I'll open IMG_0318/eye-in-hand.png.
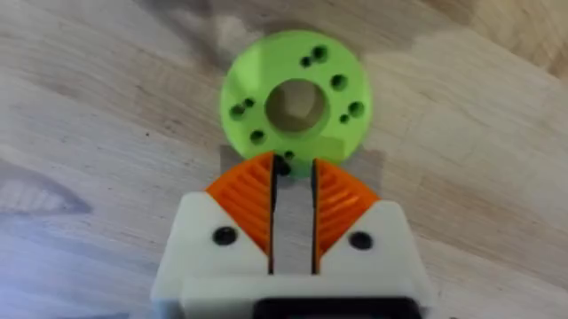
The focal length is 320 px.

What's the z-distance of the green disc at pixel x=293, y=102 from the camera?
8.0 inches

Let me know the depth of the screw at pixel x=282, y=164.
8.3 inches

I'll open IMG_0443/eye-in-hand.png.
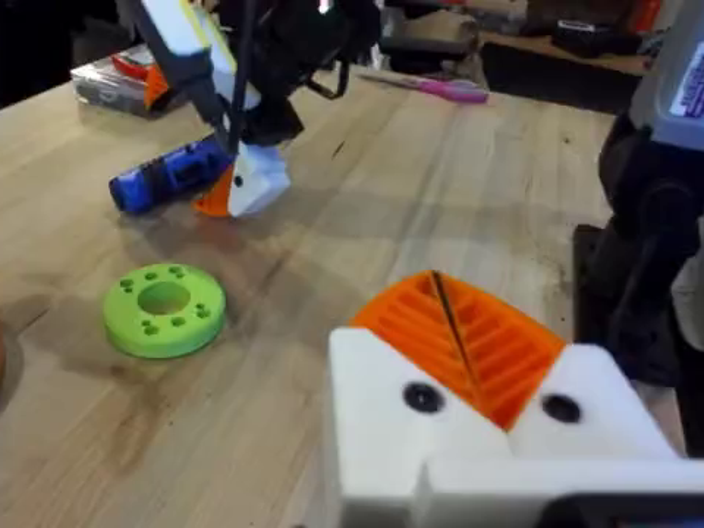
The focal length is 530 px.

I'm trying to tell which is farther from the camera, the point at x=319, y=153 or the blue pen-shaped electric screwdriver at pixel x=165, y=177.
the point at x=319, y=153

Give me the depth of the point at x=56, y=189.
20.4 inches

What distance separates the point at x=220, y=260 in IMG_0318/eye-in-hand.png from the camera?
5.0 inches

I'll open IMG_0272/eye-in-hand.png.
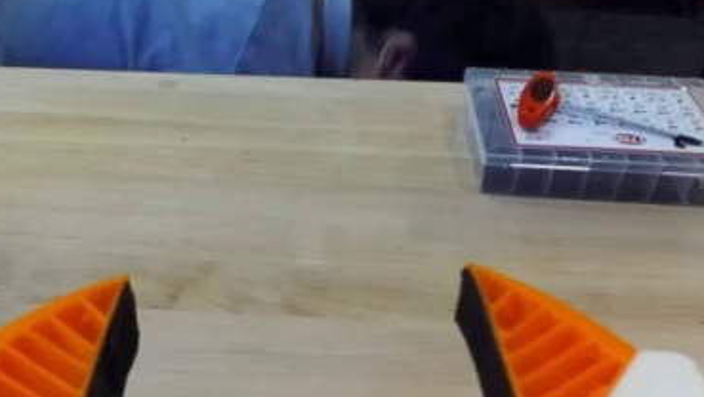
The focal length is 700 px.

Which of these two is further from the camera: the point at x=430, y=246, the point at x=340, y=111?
the point at x=340, y=111

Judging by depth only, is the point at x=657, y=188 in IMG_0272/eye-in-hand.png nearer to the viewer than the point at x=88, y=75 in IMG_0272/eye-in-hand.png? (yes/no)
yes

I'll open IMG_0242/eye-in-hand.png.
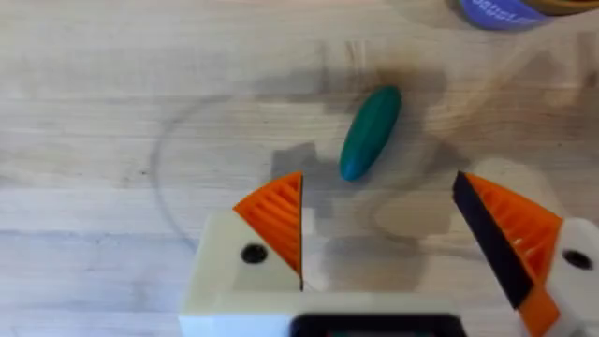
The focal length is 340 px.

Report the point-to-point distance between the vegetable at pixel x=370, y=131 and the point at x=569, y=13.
5.8 inches

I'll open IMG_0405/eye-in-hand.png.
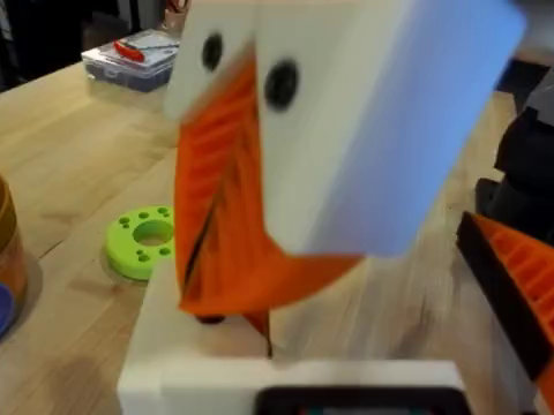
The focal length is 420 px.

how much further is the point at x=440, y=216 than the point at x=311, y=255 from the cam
15.7 inches

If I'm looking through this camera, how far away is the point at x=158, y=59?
27.9 inches

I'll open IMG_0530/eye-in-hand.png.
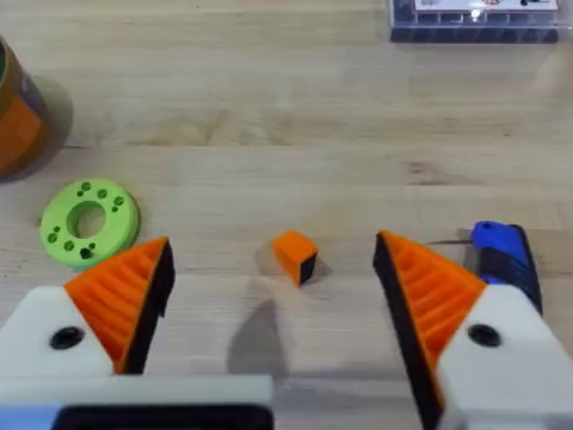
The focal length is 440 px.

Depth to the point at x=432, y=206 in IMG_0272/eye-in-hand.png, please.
19.7 inches

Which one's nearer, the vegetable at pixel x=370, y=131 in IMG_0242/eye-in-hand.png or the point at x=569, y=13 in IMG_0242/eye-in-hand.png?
the point at x=569, y=13 in IMG_0242/eye-in-hand.png

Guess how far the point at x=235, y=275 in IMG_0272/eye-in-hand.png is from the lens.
16.7 inches

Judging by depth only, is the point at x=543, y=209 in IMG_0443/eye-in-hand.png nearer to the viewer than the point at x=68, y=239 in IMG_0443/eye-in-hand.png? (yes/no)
no

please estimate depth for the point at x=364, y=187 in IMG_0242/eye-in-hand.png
12.9 inches

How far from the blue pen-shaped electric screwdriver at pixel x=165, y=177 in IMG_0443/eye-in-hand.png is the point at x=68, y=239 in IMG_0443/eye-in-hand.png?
4.1 inches

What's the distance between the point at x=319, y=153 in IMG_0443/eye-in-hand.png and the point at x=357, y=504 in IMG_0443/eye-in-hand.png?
23.4 inches

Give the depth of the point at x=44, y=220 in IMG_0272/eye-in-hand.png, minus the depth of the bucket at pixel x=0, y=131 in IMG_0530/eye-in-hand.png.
2.3 inches

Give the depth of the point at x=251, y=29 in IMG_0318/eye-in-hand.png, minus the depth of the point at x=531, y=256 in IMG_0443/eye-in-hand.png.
-13.2 inches

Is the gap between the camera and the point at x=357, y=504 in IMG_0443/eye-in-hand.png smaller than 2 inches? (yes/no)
no

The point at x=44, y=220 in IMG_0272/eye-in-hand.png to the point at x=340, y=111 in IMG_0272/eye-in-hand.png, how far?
10.4 inches

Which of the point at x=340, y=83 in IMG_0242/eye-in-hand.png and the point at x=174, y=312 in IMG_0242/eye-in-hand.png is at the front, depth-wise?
the point at x=340, y=83 in IMG_0242/eye-in-hand.png

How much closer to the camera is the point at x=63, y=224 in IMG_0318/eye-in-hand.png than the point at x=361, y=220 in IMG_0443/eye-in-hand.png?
12.6 inches

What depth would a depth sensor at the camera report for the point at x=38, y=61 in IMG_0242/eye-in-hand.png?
13.2 inches

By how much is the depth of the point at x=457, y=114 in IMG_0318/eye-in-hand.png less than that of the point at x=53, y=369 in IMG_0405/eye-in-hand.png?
2.9 inches

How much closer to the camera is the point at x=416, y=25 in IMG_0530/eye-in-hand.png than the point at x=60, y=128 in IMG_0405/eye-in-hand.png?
3.6 inches

